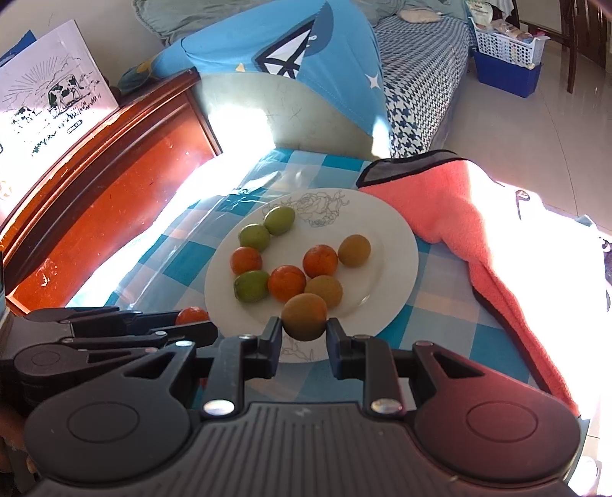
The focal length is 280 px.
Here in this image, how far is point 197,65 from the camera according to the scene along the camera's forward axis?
37.4 centimetres

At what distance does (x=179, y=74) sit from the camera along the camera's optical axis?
0.366 m

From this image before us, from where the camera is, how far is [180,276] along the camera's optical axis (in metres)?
0.316

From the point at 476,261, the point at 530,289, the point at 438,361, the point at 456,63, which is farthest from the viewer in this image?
the point at 456,63

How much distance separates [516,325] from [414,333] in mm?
85

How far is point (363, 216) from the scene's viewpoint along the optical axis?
28.9 centimetres

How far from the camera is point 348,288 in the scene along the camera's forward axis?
241 millimetres

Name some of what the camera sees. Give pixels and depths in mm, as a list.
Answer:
- yellow-brown fruit (304, 316): 139 mm

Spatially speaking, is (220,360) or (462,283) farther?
(462,283)

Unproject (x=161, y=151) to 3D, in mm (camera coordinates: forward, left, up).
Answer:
(403, 230, 173)

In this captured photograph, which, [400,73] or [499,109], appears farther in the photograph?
[499,109]

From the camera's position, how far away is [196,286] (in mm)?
298

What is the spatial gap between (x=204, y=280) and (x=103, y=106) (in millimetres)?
340

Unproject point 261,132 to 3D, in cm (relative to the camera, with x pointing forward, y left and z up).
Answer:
(43.5, 6.6, 20.5)

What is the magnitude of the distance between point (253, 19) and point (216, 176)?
263 millimetres

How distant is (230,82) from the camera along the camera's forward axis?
0.375 metres

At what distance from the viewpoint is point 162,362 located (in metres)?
0.078

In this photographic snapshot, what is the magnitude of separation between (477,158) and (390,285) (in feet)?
2.953
